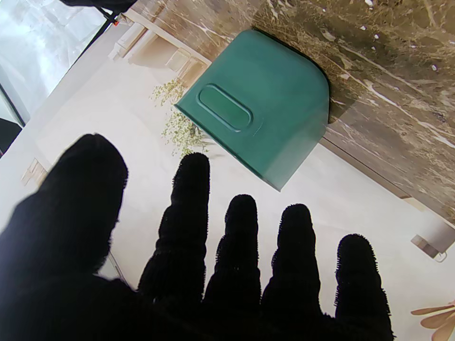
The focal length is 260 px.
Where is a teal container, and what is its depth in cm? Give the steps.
Position in the image: (256, 101)
Opposite edges: (226, 149), (304, 57)
Apparent span = sqrt((304 - 226)**2 + (149 - 57)**2) = 121 px
True span ~ 14.2 cm
Depth = focal length * true span / apparent span = 260 * 14.2 / 121 = 30.5 cm
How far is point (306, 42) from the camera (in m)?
0.28
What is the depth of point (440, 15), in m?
0.15
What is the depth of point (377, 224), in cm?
54.9
